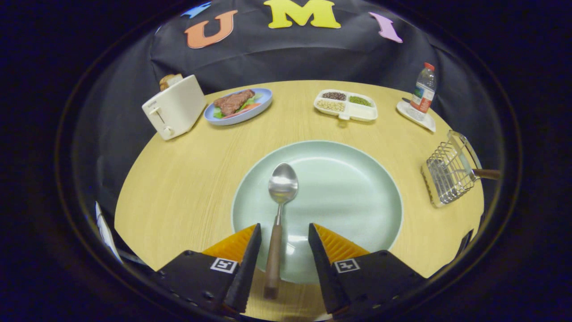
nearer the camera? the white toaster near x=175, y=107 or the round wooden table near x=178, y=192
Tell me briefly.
Looks like the round wooden table.
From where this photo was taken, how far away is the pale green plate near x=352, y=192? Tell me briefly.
About 16.7 centimeters.
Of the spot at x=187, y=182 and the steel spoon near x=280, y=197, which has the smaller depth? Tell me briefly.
The steel spoon near x=280, y=197 is nearer.
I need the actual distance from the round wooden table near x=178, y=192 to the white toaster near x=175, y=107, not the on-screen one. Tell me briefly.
About 24.2 centimeters apart.
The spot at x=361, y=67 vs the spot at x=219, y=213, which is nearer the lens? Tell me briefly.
The spot at x=219, y=213 is closer to the camera.
